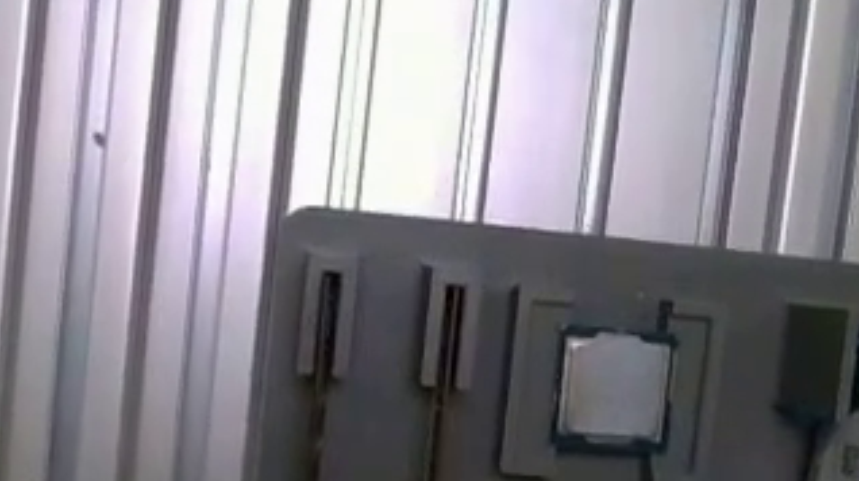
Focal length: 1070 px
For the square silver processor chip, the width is 3.3 cm.
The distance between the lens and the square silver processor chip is 32.1 cm.
